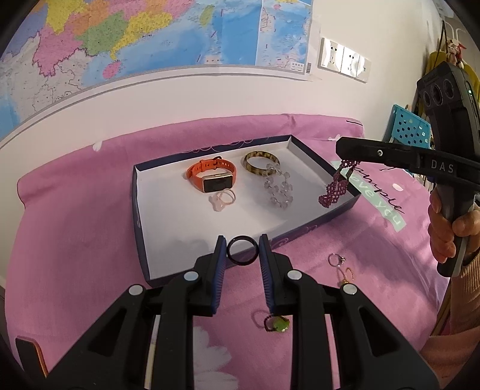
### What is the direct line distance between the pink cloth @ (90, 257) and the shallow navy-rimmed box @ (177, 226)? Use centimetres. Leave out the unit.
12.5

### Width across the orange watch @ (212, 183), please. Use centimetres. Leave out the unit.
7.2

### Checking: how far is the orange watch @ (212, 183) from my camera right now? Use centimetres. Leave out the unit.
24.6

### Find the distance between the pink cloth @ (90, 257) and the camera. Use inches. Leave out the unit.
6.2

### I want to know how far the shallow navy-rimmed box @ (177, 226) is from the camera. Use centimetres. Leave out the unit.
21.0

